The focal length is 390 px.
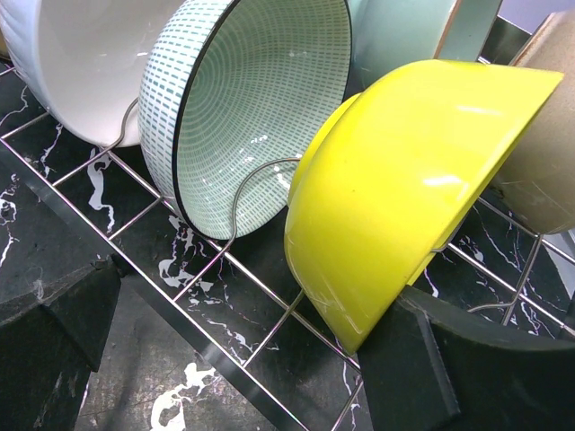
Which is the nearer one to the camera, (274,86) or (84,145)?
(274,86)

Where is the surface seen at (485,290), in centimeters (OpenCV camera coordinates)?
(11.9, 4.5, 24.5)

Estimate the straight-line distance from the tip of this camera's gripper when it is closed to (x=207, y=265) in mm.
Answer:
68

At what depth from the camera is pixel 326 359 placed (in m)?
0.201

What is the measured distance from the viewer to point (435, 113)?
0.105 meters

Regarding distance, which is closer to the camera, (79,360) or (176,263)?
(79,360)

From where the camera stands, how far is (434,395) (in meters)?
0.081

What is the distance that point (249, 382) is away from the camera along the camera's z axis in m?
0.185

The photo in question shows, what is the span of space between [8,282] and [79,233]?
4.1 cm

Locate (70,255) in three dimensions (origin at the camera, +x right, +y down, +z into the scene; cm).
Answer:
(-11.6, 2.1, 19.7)

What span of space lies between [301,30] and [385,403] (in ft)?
0.539

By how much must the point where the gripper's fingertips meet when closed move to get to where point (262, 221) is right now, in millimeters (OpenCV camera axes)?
(8, -16, 66)

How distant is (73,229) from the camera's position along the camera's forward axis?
0.671ft

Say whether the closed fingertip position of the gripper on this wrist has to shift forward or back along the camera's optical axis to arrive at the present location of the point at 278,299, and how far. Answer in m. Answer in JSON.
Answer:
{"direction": "forward", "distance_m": 0.063}

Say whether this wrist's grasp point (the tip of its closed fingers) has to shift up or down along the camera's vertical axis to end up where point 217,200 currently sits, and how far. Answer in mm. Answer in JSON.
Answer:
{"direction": "up", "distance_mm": 27}

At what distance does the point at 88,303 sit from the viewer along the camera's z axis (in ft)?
0.370

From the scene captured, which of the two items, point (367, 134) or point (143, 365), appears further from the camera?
point (143, 365)

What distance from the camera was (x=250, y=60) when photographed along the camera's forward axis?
0.198m

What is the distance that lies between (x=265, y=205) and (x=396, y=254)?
0.123 metres

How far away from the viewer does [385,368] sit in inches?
4.28

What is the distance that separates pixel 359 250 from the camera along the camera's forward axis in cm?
10.6

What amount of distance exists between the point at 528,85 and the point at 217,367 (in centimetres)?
16.5

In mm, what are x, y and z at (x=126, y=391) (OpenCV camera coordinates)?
(-74, 81, 171)

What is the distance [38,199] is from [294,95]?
155 mm

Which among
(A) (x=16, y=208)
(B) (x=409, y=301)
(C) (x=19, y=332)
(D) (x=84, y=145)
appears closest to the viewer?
(C) (x=19, y=332)

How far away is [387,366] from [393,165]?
0.054 m

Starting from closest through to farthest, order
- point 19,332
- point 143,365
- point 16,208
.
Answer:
point 19,332, point 143,365, point 16,208
